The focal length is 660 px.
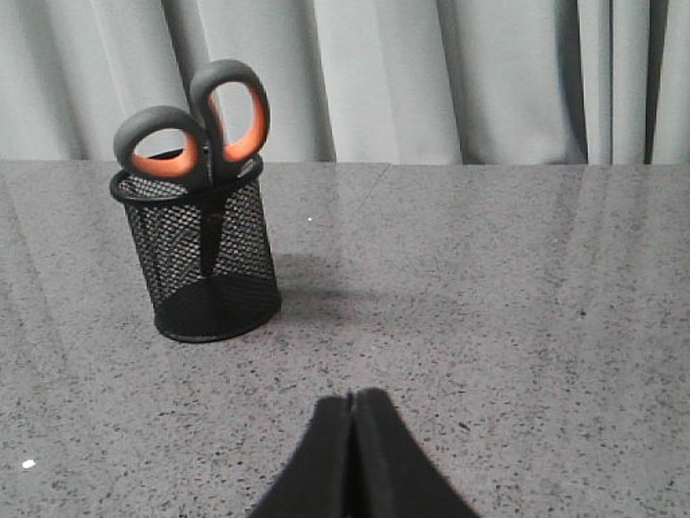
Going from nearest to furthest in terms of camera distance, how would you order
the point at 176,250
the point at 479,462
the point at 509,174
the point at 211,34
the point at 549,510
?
1. the point at 549,510
2. the point at 479,462
3. the point at 176,250
4. the point at 509,174
5. the point at 211,34

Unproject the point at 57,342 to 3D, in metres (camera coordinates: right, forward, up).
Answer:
(-0.181, 0.420, -0.053)

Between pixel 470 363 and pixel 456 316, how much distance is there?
49 mm

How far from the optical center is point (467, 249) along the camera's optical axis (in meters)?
0.478

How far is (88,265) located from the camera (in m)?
0.519

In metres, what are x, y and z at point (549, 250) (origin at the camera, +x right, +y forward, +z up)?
(0.144, 0.462, 0.006)

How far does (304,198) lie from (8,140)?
0.427m

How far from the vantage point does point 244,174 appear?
37.8cm

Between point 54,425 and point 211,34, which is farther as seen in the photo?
point 211,34

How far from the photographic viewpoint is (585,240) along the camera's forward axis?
0.471m

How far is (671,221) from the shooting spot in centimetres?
48.2

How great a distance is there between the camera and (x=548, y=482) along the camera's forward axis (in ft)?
0.915

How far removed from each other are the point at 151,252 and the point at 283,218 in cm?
19.2

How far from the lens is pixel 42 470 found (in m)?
0.318

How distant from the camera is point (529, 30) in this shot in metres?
0.604

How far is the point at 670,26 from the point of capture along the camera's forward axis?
0.545 m

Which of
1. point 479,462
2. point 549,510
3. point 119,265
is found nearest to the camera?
point 549,510

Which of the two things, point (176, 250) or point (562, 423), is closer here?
point (562, 423)

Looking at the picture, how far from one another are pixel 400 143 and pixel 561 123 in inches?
6.15

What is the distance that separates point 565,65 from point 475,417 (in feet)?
1.350

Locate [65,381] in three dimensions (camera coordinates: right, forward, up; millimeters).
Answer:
(-160, 382, -70)

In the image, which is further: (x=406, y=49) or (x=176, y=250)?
(x=406, y=49)

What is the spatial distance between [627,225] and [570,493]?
0.271 metres
